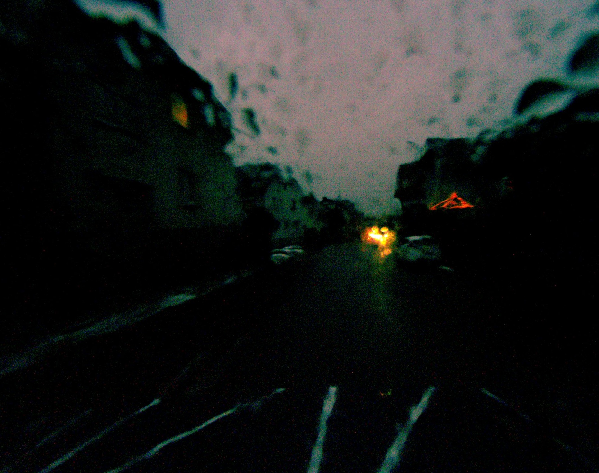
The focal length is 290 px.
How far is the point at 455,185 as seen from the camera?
91.1 ft

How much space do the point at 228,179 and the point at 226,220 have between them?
2.51 m

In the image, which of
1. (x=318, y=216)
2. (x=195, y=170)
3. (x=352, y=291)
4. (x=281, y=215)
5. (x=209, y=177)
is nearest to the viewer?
(x=352, y=291)

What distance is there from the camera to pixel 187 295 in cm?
848

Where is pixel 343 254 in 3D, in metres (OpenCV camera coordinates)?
(4.17, 1.72, 27.25)

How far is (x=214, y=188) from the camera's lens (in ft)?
49.8

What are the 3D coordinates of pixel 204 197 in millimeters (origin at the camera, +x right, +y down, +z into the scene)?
(-4252, -1780, 13906)

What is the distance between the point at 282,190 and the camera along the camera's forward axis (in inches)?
1437

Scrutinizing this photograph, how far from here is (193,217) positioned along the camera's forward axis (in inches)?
497

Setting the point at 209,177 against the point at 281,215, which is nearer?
the point at 209,177

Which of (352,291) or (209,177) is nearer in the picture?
(352,291)

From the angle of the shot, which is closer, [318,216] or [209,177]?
[209,177]

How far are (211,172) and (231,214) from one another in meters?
3.28

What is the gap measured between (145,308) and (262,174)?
3062 centimetres

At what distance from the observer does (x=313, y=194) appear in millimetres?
63374

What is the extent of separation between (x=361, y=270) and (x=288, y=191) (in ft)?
81.9

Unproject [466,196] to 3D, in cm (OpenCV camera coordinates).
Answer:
(1660, -402, 2765)

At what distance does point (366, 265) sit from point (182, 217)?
10117 millimetres

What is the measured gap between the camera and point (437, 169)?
32106mm

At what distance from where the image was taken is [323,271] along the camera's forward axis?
14.2 metres

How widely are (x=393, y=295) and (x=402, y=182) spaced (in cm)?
4203

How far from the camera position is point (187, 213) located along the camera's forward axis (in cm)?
1213

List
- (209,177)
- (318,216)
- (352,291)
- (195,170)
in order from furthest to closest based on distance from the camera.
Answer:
(318,216) > (209,177) > (195,170) > (352,291)
